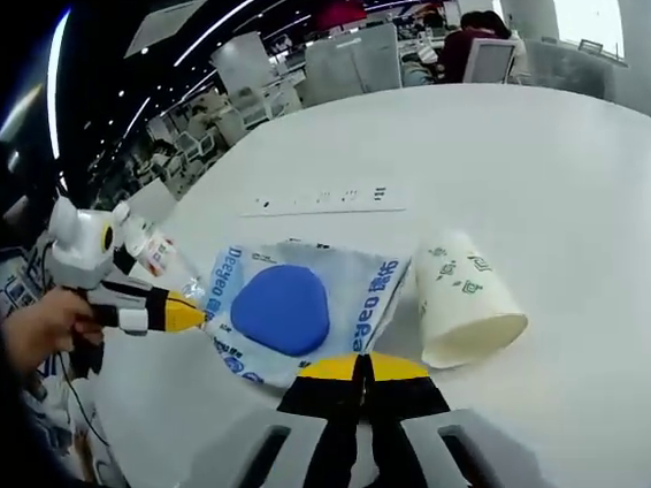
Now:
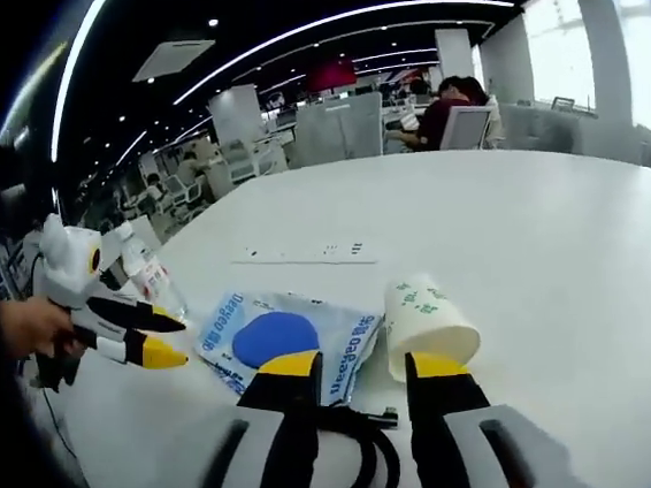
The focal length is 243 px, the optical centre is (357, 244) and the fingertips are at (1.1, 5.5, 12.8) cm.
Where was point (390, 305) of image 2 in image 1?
[422, 278]
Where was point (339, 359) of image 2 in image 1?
[352, 331]
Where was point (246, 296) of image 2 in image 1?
[244, 249]
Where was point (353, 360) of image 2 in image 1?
[368, 333]
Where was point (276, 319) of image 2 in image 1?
[279, 275]
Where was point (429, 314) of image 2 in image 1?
[472, 295]
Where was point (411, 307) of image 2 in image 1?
[449, 284]
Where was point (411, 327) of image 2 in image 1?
[450, 312]
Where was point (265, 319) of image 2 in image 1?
[265, 276]
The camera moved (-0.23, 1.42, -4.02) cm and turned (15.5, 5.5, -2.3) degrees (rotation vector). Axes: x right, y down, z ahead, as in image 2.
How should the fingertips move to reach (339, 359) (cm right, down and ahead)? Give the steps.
Same point in image 1: (352, 331)
Lens distortion: too large to triangulate
Depth ≈ 21.4 cm
Right of the camera ≈ -1.7 cm
Down from the camera ≈ 11.0 cm
Offset = (right, down, depth) - fingertips = (-1.7, 11.0, 21.4) - (1.1, 5.5, 12.8) = (-2.8, 5.5, 8.6) cm
Between the fingers? no
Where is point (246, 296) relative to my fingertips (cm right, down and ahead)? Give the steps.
Same point in image 1: (244, 249)
Lens distortion: too large to triangulate
Depth ≈ 31.6 cm
Right of the camera ≈ -15.8 cm
Down from the camera ≈ 7.3 cm
Offset = (right, down, depth) - fingertips = (-15.8, 7.3, 31.6) - (1.1, 5.5, 12.8) = (-16.9, 1.8, 18.8) cm
Between the fingers? no
